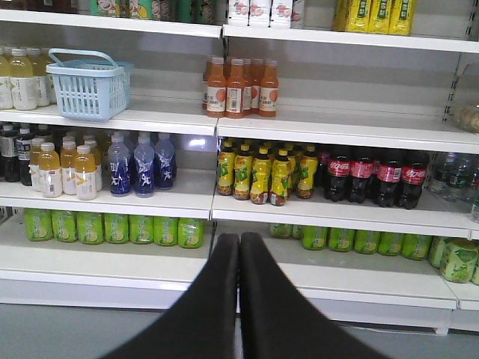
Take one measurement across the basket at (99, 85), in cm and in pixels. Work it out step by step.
Actual size: about 25.7 cm
Edges: (53, 83), (130, 88)
Apparent size = sqrt((130 - 53)^2 + (88 - 83)^2) = 77 px
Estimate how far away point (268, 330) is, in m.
0.07
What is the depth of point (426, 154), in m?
1.36
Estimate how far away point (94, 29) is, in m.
1.40
